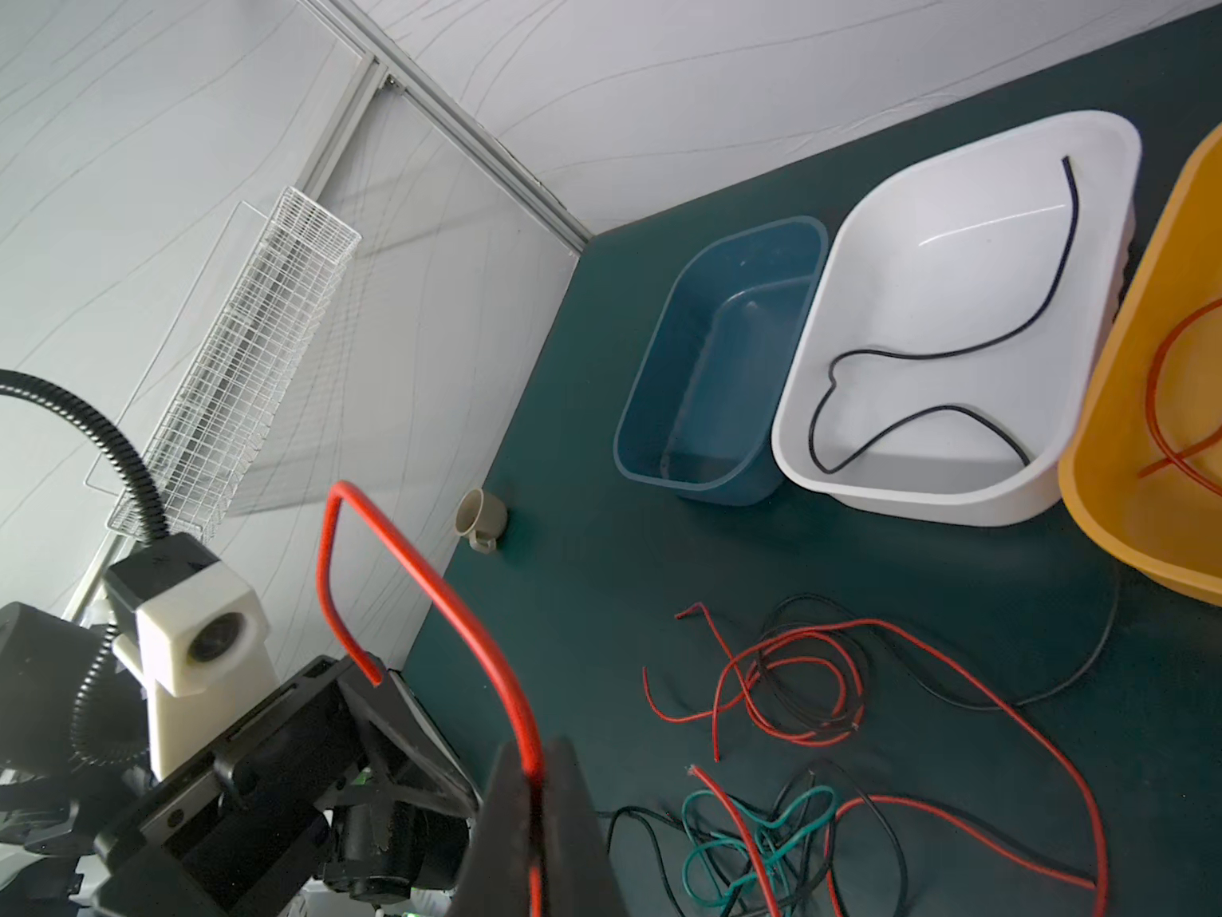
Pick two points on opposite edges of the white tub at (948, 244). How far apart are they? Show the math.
Physical size ≈ 18.2 cm
Edges: (826, 264), (1100, 345)
Size in pixels = √((1100 − 826)² + (345 − 264)²) = 286 px
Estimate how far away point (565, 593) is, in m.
0.595
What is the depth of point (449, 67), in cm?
72.3
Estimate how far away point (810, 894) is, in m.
0.323
